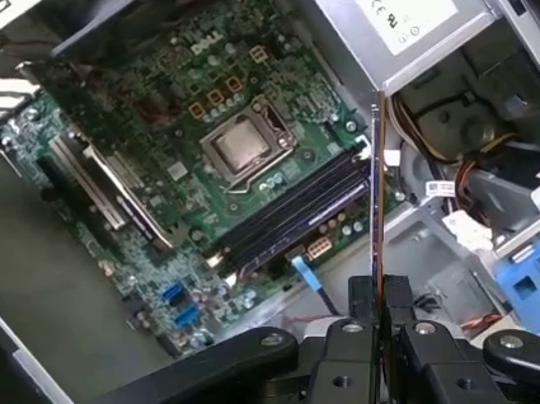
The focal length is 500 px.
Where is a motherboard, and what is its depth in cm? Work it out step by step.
Pixel: (198, 151)
Edges: (75, 235), (319, 62)
Span in pixels = sqrt((319 - 75)**2 + (235 - 62)**2) = 299 px
Actual span ~ 24.7 cm
Depth = focal length * actual span / span in pixels = 500 * 24.7 / 299 = 41.3 cm
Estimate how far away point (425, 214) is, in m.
0.40
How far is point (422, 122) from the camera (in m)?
0.43
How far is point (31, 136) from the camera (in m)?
0.40
